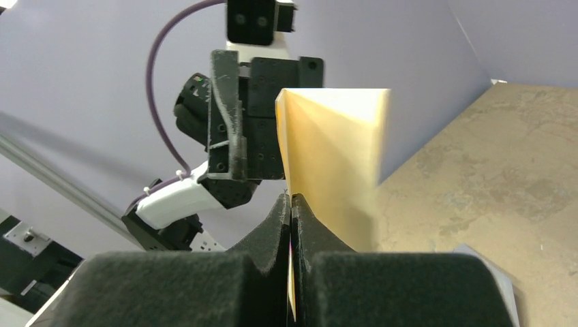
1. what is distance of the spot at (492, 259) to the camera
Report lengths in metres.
About 0.494 m
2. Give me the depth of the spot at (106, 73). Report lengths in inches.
About 27.8 in
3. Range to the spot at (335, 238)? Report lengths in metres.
About 0.093 m
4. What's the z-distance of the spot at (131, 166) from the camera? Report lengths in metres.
About 0.792 m
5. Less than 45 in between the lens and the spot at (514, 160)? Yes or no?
Yes
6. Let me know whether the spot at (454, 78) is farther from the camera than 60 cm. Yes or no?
Yes
